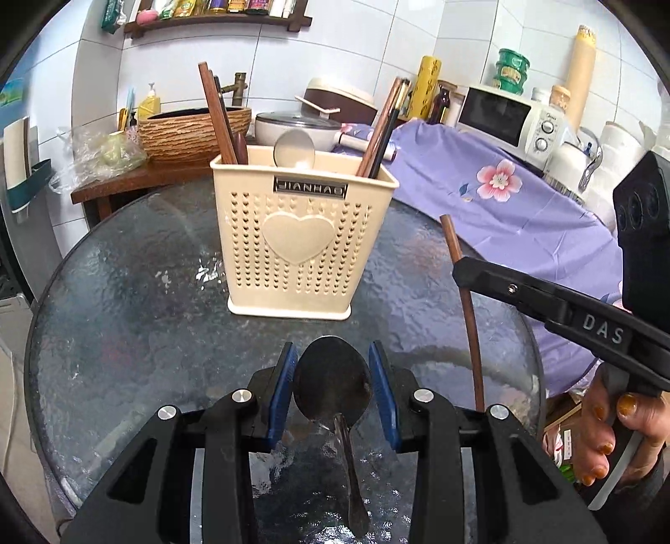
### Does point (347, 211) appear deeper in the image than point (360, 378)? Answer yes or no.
yes

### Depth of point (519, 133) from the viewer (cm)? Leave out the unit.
61.3

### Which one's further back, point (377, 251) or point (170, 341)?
point (377, 251)

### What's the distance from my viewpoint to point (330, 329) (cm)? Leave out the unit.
26.7

